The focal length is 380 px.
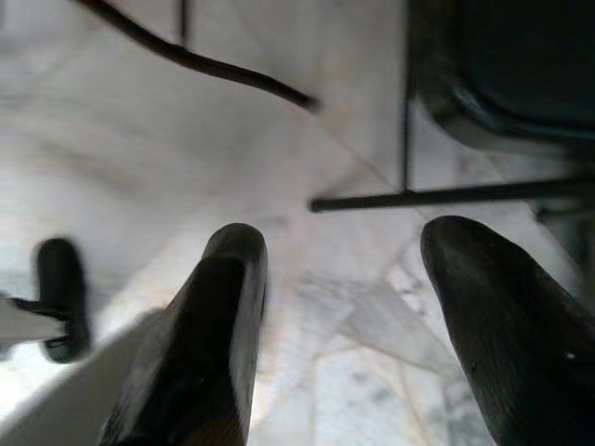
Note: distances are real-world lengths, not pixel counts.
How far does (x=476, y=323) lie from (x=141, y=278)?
1.991 ft

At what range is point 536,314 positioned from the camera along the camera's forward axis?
61 mm

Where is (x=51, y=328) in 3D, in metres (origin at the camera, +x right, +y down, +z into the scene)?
(-0.357, 0.158, 0.537)

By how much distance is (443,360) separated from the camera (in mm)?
673

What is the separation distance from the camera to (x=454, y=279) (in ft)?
0.28

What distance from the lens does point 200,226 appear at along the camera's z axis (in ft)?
2.02

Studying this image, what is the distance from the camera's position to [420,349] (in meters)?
0.67

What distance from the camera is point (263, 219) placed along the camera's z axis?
632 millimetres

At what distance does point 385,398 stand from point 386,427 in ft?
0.17

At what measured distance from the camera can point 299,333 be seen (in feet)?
2.10

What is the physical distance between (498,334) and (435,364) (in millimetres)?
683

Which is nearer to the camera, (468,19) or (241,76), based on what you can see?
(468,19)

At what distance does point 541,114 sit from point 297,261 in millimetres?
453

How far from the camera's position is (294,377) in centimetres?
63.8

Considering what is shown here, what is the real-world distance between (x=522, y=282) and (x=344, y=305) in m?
0.60

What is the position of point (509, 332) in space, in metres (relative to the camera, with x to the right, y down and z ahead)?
(0.036, 0.019, 0.064)

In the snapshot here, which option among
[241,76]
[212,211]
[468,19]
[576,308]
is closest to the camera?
[576,308]

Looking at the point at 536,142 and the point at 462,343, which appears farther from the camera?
the point at 536,142

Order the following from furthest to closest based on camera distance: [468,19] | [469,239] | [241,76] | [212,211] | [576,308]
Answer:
[212,211], [241,76], [468,19], [469,239], [576,308]

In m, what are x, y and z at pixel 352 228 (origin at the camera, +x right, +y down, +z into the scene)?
(0.093, 0.017, 0.654)

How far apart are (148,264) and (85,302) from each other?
11.4 centimetres

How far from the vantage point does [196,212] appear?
24.24 inches

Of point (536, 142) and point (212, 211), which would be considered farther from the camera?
point (212, 211)
